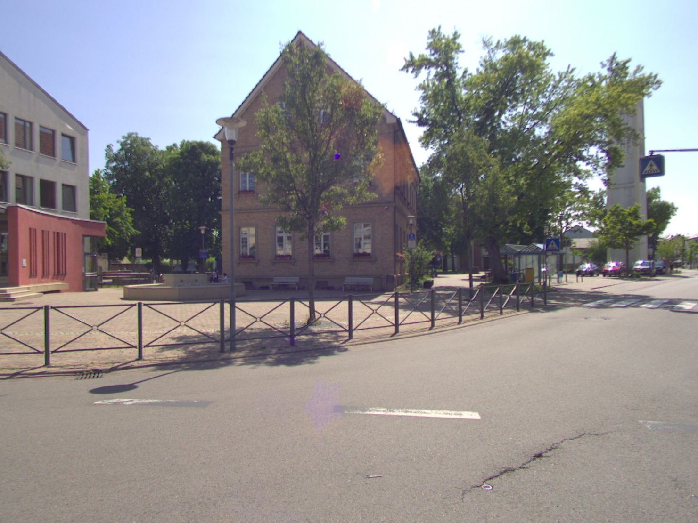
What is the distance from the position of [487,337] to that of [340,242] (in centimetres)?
1775

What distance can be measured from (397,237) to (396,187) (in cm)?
317

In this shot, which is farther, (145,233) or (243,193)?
(145,233)

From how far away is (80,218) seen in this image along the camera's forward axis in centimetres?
3092

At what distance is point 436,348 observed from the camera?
9.59 m

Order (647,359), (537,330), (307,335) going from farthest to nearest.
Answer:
(537,330)
(307,335)
(647,359)

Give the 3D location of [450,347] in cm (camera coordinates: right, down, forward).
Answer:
(203, 171, 979)

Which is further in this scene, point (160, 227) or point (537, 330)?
point (160, 227)

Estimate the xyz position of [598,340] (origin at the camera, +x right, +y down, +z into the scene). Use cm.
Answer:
(537, 167, 1077)

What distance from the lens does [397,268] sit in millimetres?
30493

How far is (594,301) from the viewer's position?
22109mm

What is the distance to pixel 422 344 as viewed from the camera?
33.0 ft

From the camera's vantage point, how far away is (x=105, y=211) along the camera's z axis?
3710 centimetres

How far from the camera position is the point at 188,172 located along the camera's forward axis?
1811 inches

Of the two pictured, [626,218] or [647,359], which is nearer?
[647,359]

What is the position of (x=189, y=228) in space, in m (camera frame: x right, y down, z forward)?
(-16.43, -3.38, 47.07)

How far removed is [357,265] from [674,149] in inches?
611

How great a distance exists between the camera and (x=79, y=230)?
2792 centimetres

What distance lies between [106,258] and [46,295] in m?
54.8

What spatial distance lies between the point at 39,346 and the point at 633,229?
183ft

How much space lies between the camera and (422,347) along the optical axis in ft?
32.4

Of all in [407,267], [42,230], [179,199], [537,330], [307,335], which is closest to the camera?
[307,335]

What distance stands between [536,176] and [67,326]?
2478 cm
